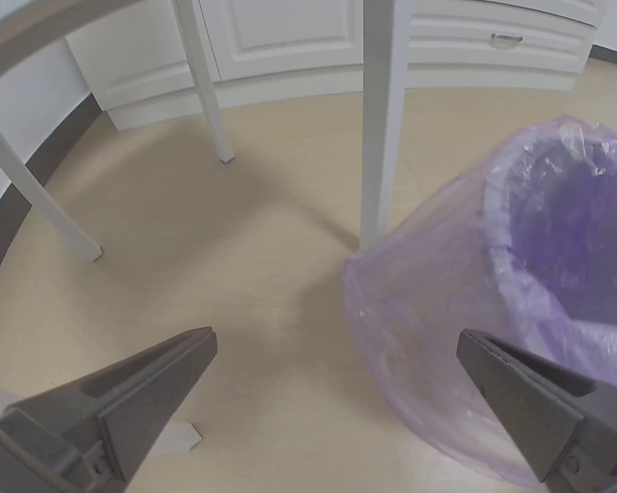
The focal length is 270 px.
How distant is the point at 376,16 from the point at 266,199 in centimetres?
35.6

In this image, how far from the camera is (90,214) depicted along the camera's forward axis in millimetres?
504

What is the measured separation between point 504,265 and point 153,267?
0.459m

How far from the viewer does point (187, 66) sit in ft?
1.826

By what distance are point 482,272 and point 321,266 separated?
0.895 ft

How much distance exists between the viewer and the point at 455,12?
1.430 feet

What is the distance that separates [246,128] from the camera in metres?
0.605

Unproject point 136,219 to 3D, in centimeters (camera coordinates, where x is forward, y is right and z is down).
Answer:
(47.7, -33.9, -4.3)

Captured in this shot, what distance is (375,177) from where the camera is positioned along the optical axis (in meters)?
0.244

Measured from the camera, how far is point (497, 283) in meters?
0.096

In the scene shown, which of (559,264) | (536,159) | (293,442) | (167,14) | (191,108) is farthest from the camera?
(191,108)

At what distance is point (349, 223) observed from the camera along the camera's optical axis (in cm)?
41.0

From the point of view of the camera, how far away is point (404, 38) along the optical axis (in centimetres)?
13.6

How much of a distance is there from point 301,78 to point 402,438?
75.8 cm

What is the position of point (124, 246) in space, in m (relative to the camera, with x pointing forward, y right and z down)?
(0.442, -0.337, 0.010)

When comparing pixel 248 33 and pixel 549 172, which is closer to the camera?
pixel 549 172

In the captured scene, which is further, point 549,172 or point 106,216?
point 106,216

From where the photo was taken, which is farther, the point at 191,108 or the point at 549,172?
the point at 191,108

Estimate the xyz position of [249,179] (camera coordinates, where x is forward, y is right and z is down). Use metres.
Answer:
(0.497, -0.115, -0.126)

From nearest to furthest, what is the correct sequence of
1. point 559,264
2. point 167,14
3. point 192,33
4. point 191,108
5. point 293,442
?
point 559,264 → point 293,442 → point 192,33 → point 167,14 → point 191,108

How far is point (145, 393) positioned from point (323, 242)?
34.4 centimetres

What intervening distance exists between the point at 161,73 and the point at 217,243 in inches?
20.47

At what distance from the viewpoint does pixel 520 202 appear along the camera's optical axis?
0.432 ft
